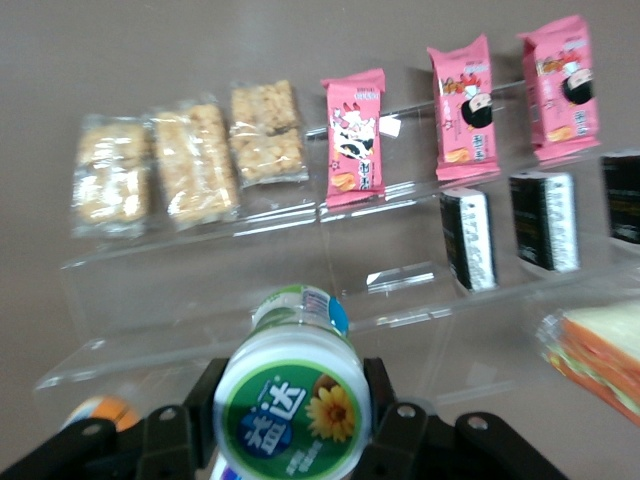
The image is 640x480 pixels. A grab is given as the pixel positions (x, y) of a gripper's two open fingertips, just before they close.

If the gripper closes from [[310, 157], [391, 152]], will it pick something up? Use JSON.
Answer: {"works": true}

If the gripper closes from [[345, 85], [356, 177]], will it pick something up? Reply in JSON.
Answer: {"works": false, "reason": "too_narrow"}

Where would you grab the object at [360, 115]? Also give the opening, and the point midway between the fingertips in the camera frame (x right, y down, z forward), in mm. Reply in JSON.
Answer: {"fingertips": [[316, 144], [385, 141]], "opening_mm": 68, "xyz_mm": [26, -96, 377]}

